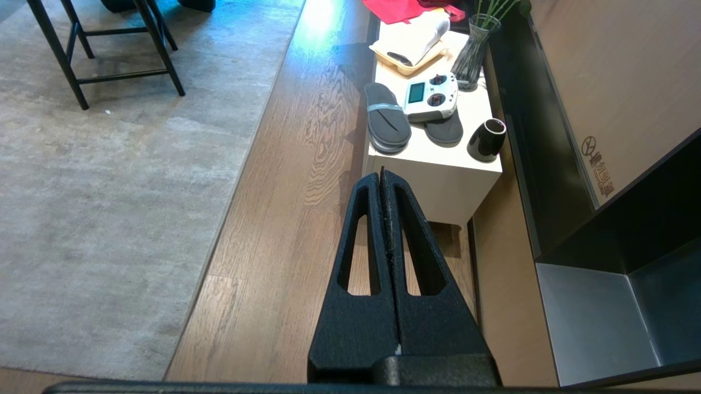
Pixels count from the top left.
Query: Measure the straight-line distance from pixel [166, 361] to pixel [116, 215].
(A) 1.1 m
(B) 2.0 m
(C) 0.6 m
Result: C
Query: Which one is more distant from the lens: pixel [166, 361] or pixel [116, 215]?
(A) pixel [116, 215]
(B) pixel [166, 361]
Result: A
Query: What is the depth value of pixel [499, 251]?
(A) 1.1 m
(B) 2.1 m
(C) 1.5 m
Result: A
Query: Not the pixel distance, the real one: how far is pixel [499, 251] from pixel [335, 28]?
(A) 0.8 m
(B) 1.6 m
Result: B
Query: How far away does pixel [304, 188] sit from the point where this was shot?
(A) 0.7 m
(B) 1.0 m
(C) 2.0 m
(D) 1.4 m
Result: D
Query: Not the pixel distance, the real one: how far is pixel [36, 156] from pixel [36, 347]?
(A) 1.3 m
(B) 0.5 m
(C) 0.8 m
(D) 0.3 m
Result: C
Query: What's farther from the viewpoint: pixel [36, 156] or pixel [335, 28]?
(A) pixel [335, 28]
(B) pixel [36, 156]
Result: A
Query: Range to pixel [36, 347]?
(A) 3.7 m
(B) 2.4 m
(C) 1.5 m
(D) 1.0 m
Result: D
